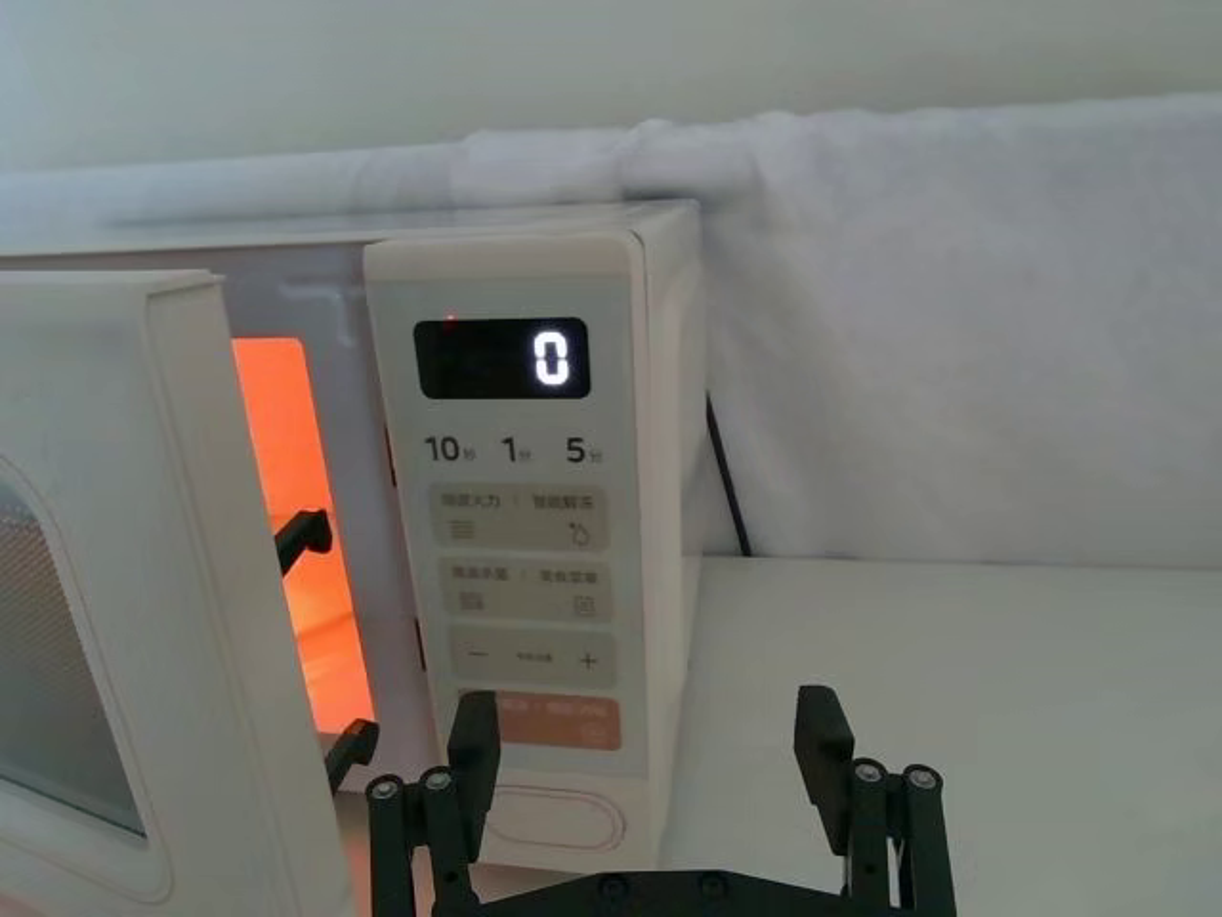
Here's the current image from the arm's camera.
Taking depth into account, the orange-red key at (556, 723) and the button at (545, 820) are five centimetres apart.
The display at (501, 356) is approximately two centimetres in width.
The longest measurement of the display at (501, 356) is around five centimetres.
